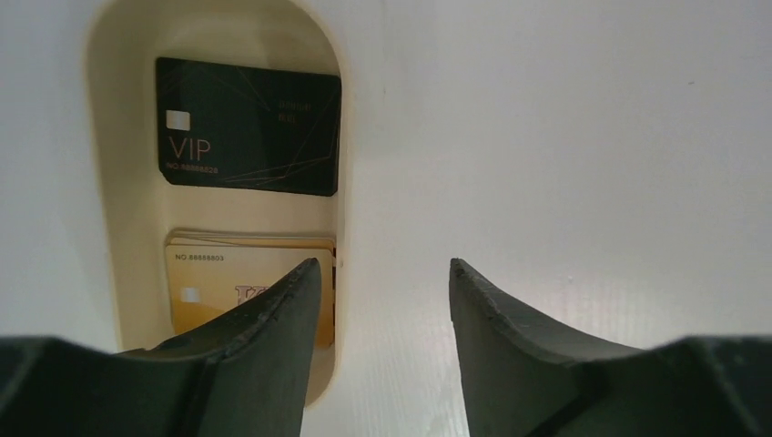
<question>With x growing to the right, is centre_x minus the black VIP card at (248, 118)'s x less than zero? Format: JSON</question>
<answer>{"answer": "no"}</answer>
<question>For someone standing in front of the camera and facing it, is the black VIP card at (248, 118) to their right or left? Format: JSON</question>
<answer>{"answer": "right"}</answer>
<question>In a sideways sweep starting at the far left edge of the camera view, does the gripper line up with the gold VIP card at (223, 266) after or before its current spot? Format: JSON</question>
<answer>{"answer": "before"}</answer>
<question>If each object's y is its pixel distance from the top edge of the image, which is farther from zero, the black VIP card at (248, 118) or the gold VIP card at (223, 266)? Format: JSON</question>
<answer>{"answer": "the gold VIP card"}</answer>
